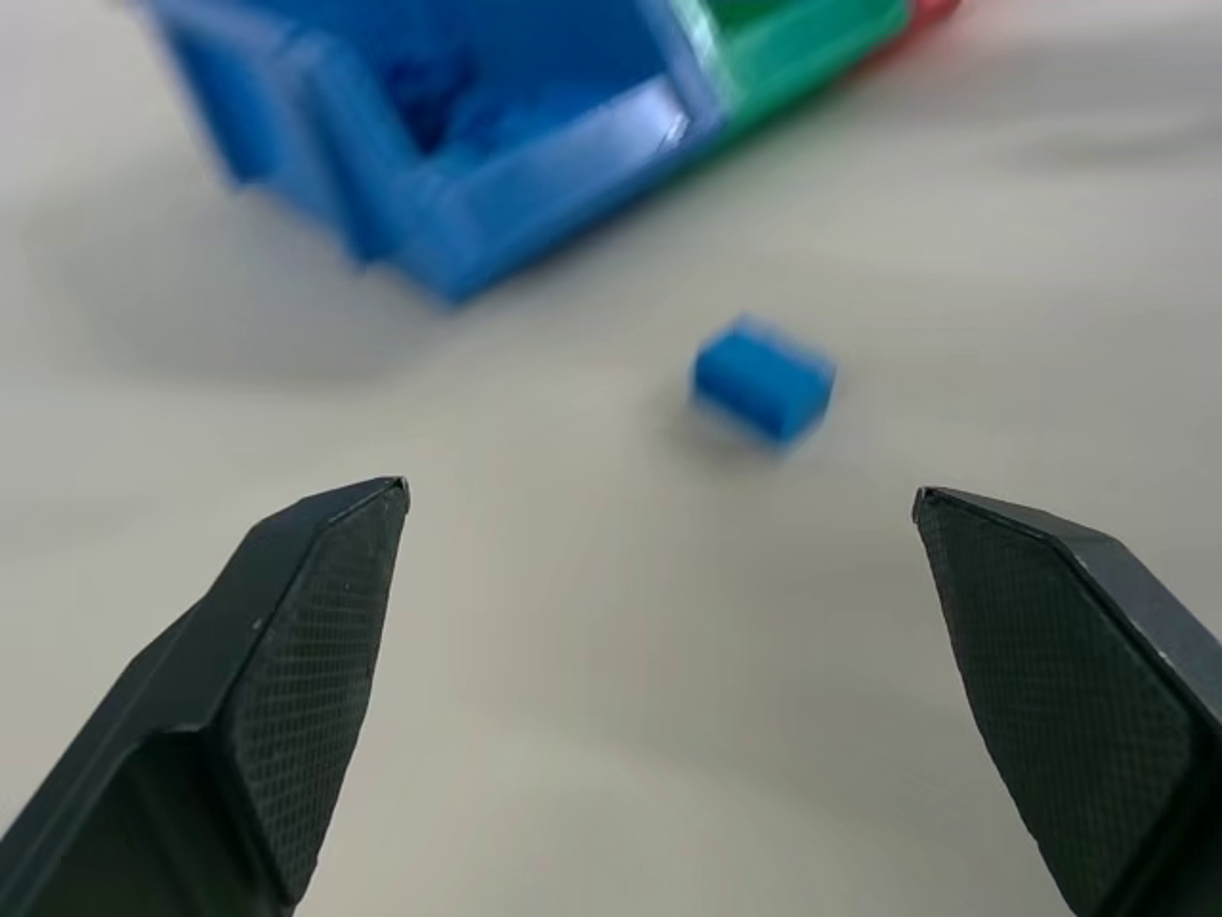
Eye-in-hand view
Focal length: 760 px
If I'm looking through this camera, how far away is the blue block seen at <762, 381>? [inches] 7.4
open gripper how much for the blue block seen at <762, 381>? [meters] 0.036
